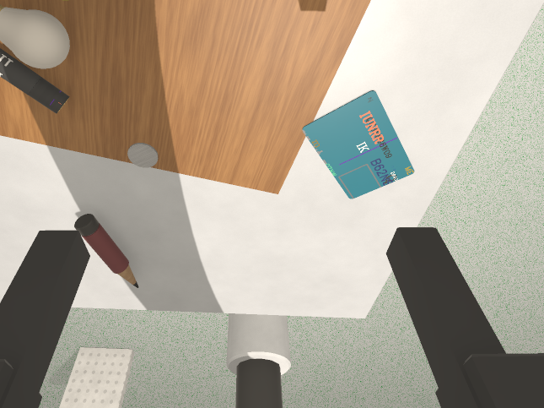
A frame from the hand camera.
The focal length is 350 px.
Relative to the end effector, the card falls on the right.
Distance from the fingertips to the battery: 7.3 in.
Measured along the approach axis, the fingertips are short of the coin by 5.5 in.
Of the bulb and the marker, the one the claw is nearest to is the bulb.
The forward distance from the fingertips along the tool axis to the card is 5.3 in.
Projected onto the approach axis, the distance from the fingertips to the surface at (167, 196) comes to 5.6 in.
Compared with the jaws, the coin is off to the left.
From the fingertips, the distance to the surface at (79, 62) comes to 6.8 in.
